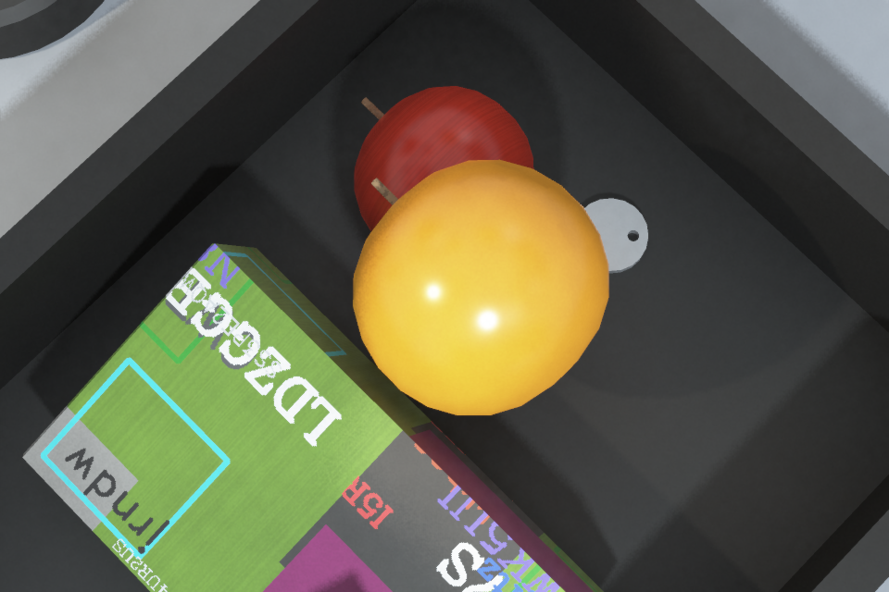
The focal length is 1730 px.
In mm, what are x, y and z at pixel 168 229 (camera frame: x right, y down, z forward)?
(-96, -23, 599)

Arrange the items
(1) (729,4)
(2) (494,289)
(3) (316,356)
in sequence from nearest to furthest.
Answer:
1. (2) (494,289)
2. (3) (316,356)
3. (1) (729,4)

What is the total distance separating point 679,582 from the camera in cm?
57.5

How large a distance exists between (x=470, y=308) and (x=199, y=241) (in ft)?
0.50

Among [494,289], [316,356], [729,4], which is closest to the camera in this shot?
[494,289]

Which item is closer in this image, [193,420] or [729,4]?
[193,420]

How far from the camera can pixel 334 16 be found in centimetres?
56.7

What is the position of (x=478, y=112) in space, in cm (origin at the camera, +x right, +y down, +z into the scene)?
(1.1, -5.9, 55.4)

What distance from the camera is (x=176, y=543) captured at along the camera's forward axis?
535 mm

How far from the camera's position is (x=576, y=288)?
0.49 meters

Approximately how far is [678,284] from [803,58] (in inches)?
3.80

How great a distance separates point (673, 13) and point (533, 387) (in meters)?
0.13

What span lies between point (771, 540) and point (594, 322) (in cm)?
12.4

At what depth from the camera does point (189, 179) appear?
57.7 centimetres

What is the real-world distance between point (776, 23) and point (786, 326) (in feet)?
0.37

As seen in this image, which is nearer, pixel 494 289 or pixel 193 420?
pixel 494 289

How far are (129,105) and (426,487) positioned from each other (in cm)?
19.1

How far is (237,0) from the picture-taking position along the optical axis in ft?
2.05

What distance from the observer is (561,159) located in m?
0.61

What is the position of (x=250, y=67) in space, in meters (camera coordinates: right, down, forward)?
(-0.061, -0.072, 0.542)

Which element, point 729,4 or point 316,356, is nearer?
point 316,356

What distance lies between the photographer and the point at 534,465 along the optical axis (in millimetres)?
584

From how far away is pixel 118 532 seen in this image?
1.767 ft
